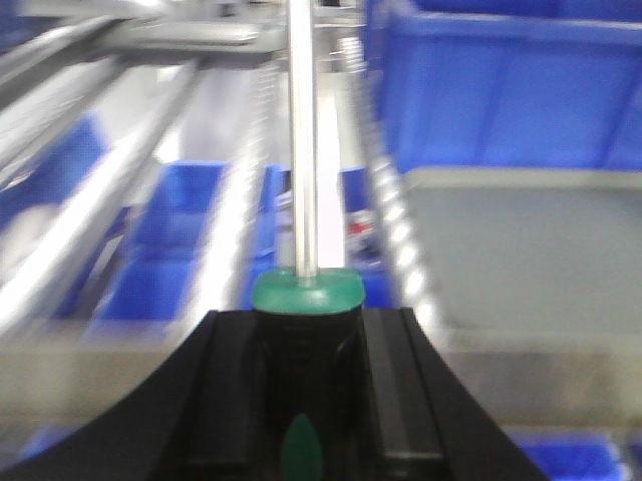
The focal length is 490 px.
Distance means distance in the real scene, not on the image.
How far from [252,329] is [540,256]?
15.67 inches

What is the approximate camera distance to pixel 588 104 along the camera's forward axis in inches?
20.11

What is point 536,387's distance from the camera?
12.37 inches

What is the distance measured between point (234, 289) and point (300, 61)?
0.308m

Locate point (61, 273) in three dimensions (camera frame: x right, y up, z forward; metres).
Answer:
(-0.215, -0.046, 0.429)

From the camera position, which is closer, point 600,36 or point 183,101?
point 600,36

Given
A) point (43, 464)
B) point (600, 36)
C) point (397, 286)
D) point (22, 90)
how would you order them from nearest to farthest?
point (43, 464)
point (397, 286)
point (600, 36)
point (22, 90)

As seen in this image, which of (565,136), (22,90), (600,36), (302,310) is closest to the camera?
(302,310)

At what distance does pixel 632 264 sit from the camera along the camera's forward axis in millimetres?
431

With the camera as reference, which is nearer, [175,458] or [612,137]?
[175,458]

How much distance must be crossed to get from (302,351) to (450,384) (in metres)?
0.029

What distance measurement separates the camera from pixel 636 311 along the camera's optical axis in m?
0.383

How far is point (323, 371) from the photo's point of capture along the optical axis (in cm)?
10.0

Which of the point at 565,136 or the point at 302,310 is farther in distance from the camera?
the point at 565,136

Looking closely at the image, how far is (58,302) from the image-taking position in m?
0.426

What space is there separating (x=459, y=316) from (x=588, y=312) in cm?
10.0

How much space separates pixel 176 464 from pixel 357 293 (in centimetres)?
5.1

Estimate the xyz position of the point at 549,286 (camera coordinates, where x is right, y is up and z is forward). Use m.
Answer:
(0.195, -0.054, 0.403)

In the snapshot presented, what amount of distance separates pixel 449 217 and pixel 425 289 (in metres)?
0.124

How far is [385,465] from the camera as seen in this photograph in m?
0.071

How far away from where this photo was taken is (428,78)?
1.616ft

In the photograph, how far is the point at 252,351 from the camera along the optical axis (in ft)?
0.318

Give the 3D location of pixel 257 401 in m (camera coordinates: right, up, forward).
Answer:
(-0.009, -0.031, 0.085)
